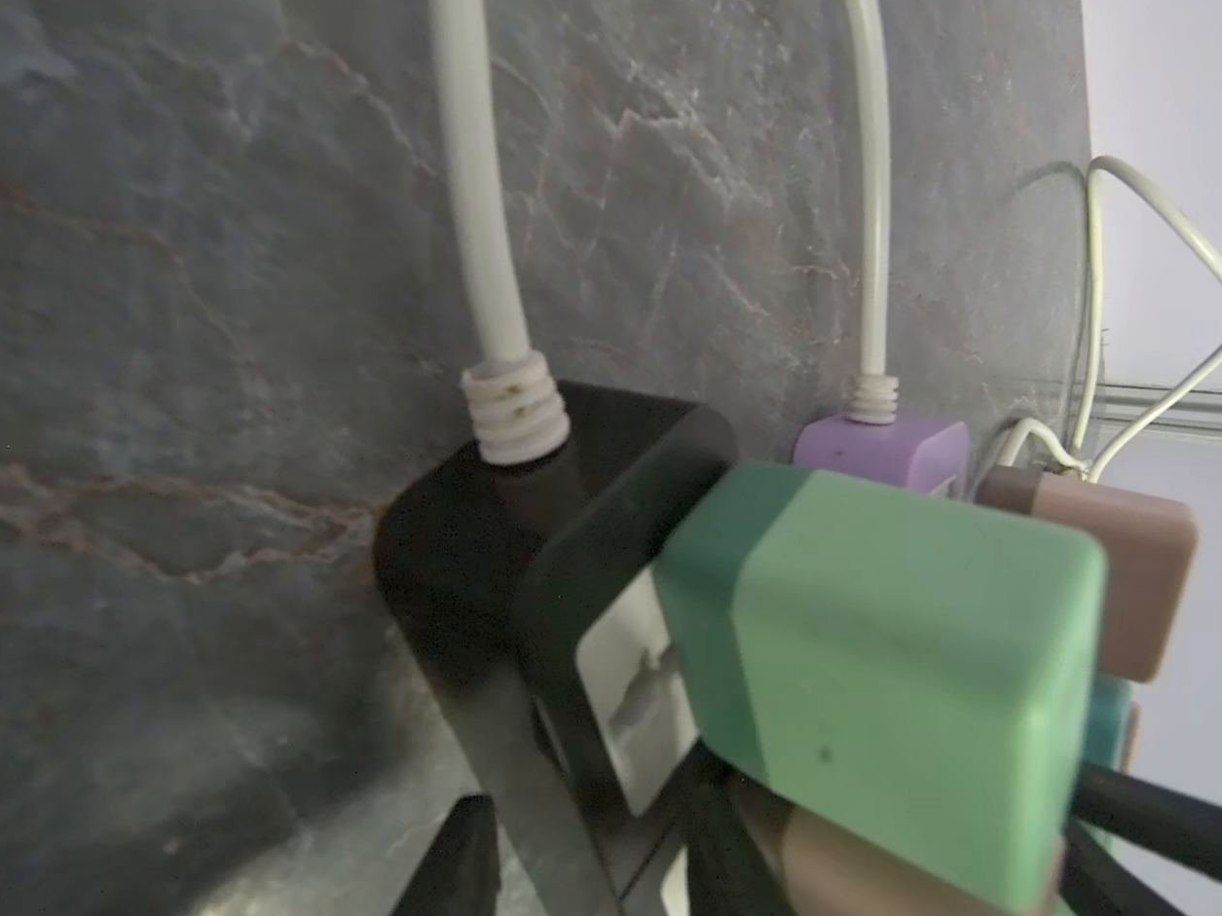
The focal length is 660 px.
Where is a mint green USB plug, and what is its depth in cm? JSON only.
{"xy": [882, 624], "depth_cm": 7.0}
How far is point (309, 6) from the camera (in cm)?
7.8
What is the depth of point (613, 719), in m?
0.09
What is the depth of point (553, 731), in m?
0.08
